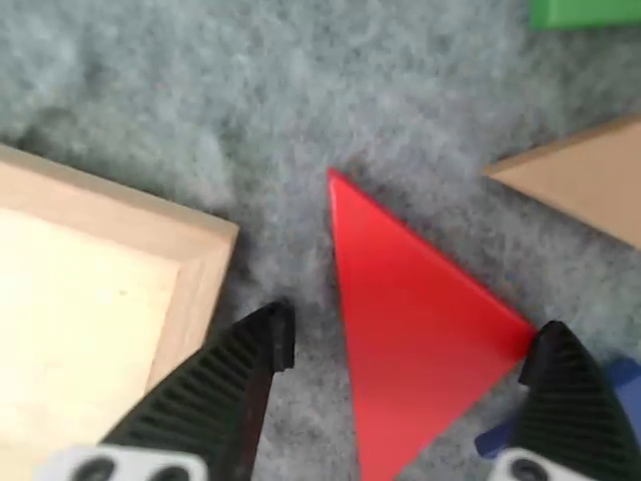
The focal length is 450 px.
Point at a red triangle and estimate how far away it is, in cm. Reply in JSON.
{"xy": [431, 336], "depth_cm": 11.0}
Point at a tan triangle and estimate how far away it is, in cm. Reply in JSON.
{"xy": [586, 175], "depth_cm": 9.7}
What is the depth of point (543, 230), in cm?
11.0
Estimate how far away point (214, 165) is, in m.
0.10
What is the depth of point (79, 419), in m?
0.13
